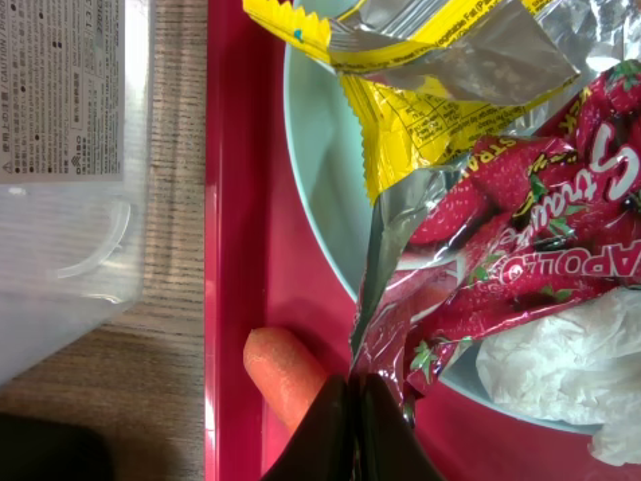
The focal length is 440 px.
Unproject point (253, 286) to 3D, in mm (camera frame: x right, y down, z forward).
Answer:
(-21, 15, 143)

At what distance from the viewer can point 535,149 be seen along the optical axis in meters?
0.097

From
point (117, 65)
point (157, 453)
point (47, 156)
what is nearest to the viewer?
point (47, 156)

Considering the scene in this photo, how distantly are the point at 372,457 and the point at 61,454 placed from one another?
0.132 meters

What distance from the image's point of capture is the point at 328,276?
14.2 cm

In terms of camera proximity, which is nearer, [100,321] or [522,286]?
[522,286]

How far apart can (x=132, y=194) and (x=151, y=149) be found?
0.64 inches

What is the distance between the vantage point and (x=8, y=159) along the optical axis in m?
0.085

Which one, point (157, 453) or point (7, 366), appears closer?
point (7, 366)

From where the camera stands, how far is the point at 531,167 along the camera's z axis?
0.321ft

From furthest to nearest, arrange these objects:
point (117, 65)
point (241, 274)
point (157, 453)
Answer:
point (157, 453) → point (241, 274) → point (117, 65)

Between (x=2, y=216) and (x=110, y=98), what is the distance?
0.044 m

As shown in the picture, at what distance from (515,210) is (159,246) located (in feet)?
0.376

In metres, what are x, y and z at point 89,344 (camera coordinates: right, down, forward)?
(-0.082, 0.037, 0.162)

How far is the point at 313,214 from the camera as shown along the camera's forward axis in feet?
0.390

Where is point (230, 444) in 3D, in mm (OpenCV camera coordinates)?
(-29, 66, 143)

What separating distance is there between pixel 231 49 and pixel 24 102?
56mm

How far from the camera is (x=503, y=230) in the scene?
10.2cm

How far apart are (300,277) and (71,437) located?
0.098 meters

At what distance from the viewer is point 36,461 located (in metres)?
0.141

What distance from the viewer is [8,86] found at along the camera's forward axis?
0.273 feet

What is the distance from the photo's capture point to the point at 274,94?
0.451 ft

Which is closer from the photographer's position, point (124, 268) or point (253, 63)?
point (253, 63)
